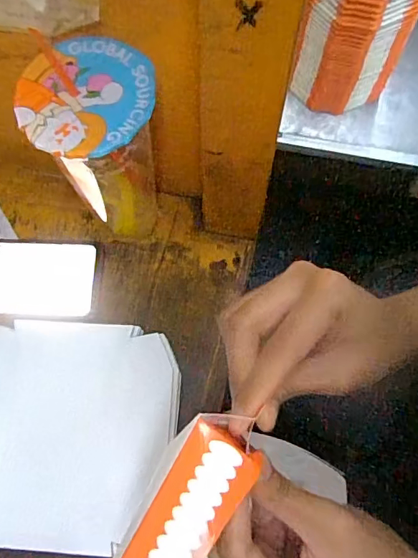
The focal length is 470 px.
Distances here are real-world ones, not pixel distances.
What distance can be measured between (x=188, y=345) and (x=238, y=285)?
74 mm

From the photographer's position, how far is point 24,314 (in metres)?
0.42

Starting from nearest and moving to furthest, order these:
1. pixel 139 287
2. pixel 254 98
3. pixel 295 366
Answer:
pixel 295 366
pixel 254 98
pixel 139 287

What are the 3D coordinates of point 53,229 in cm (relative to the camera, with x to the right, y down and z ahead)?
(-15.8, -4.8, 46.3)

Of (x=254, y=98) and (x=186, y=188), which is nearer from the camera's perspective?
(x=254, y=98)

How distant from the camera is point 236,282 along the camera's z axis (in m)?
0.45

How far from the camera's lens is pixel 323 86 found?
19.46 inches

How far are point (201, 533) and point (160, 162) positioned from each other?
35.9 centimetres

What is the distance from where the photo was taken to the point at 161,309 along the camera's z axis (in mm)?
431

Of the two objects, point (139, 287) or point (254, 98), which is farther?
point (139, 287)

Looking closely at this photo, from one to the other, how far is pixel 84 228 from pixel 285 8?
0.29 m

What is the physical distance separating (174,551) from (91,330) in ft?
0.83

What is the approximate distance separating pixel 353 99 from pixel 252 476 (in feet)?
1.45

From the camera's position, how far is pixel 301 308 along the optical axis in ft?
0.78

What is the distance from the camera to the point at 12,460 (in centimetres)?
37.9

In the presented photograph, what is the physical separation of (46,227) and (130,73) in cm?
21.0

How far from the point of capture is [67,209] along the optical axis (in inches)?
18.48

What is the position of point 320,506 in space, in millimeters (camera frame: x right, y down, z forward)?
(51, 108, 222)

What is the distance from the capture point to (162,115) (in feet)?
1.48

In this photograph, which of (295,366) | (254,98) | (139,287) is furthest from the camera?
(139,287)

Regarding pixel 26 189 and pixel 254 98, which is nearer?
pixel 254 98

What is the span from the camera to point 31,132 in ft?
0.95

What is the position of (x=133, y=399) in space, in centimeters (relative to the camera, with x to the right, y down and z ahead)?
(-6.8, 10.7, 40.1)
